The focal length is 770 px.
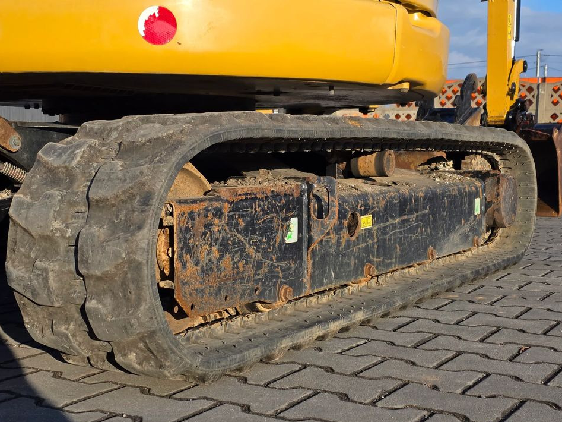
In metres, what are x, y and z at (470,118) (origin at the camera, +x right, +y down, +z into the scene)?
(1.38, -0.67, 5.58)

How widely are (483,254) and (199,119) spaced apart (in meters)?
2.96

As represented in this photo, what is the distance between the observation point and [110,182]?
98.5 inches

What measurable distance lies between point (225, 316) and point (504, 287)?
7.05 ft

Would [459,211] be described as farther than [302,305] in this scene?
Yes

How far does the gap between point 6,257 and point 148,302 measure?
631mm

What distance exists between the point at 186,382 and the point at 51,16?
1.49m

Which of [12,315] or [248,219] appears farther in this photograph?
[12,315]

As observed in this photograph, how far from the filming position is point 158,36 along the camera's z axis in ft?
9.92

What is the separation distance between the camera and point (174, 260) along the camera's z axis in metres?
2.69

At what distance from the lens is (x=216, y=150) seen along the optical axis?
2951 millimetres

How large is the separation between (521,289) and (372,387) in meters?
2.13

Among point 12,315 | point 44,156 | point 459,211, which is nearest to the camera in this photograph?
point 44,156

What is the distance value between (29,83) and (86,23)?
0.47m

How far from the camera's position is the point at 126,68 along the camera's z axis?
3030 mm

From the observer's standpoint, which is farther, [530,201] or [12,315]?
[530,201]

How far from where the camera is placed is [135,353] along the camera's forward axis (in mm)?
2543

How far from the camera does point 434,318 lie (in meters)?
3.78

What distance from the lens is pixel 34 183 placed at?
2.68 meters

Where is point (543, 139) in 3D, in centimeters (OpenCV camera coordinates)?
(203, -55, 591)

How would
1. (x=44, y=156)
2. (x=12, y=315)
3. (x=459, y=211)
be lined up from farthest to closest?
1. (x=459, y=211)
2. (x=12, y=315)
3. (x=44, y=156)

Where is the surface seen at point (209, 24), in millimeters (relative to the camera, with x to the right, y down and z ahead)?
(-285, -746, 3078)

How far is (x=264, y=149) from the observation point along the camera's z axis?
3.15 meters
